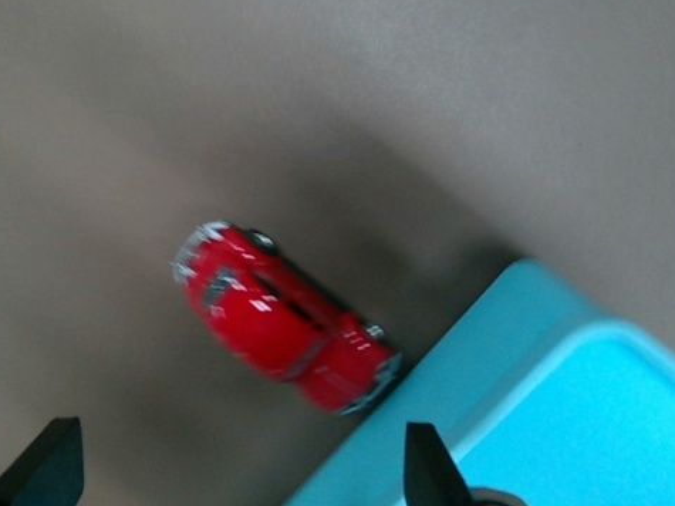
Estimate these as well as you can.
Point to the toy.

(284,314)

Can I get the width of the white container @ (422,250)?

No white container in view.

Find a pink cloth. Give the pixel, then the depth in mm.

No pink cloth visible.

